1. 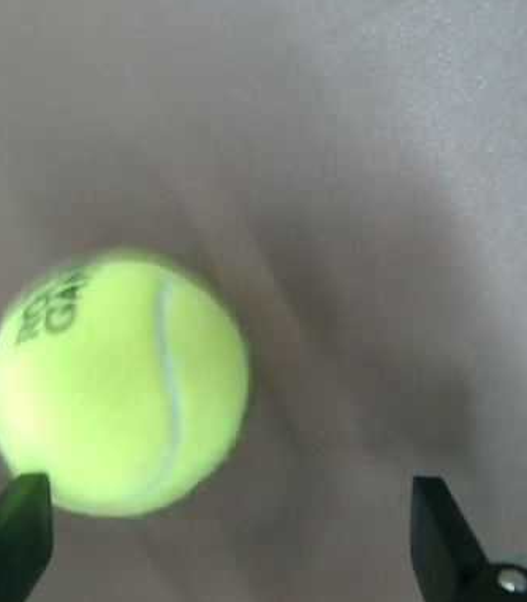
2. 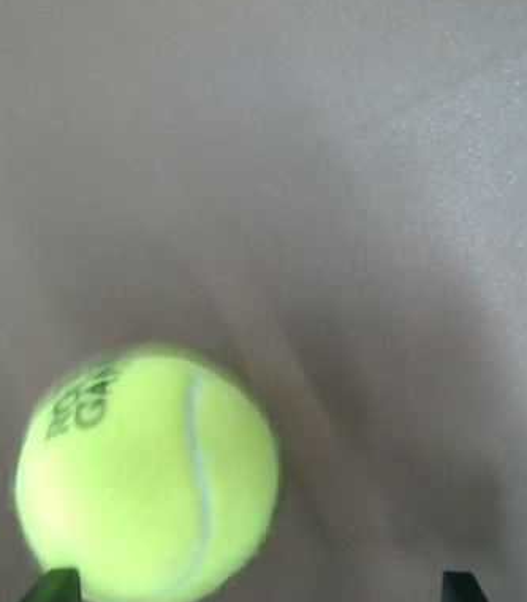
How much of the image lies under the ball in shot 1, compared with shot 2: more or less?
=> more
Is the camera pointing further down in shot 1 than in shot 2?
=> yes
